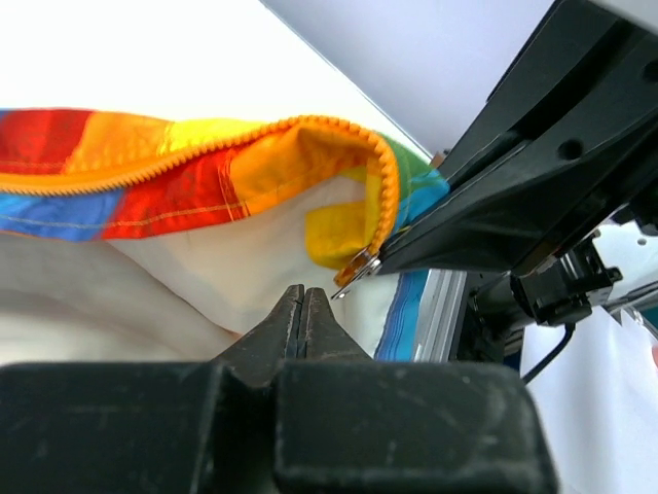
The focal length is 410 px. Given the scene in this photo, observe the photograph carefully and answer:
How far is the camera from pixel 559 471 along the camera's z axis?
0.454 m

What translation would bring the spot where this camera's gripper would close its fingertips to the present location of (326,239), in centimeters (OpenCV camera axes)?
(0.7, -2.1, 1.4)

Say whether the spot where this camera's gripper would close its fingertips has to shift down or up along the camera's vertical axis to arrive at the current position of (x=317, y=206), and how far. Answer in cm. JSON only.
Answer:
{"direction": "up", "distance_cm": 3.5}

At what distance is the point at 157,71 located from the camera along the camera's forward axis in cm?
40.5

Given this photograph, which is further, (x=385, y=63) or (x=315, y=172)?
(x=385, y=63)

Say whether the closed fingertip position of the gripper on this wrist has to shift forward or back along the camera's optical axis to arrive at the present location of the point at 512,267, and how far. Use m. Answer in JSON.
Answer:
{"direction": "forward", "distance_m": 0.038}

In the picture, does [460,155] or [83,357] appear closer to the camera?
[460,155]

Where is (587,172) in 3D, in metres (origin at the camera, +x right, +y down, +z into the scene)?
(0.094, -0.028, 0.142)

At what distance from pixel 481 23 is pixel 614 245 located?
0.355 metres

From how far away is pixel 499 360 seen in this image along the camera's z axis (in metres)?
0.469

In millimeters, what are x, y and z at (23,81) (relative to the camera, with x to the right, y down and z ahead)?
(-239, -135, 320)

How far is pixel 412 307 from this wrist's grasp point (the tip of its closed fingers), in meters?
0.057

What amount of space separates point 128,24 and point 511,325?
1.748 ft

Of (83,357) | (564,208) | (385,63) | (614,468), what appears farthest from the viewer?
(385,63)

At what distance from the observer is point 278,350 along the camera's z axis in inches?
3.46

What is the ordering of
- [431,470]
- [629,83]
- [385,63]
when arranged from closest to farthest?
[431,470] < [629,83] < [385,63]

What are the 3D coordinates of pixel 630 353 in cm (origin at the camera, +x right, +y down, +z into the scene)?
(53.1, 17.6, 68.5)

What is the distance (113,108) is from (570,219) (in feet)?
1.190

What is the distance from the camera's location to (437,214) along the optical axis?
15.0cm

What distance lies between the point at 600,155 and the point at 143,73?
1.310 feet

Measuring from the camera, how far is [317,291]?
13.9 centimetres

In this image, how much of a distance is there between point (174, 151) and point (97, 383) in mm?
136

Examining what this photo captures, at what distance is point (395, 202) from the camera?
0.136 m

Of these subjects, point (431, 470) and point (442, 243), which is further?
point (442, 243)

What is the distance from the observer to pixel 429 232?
149 millimetres

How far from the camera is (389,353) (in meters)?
0.173

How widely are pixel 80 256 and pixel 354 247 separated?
22.3 centimetres
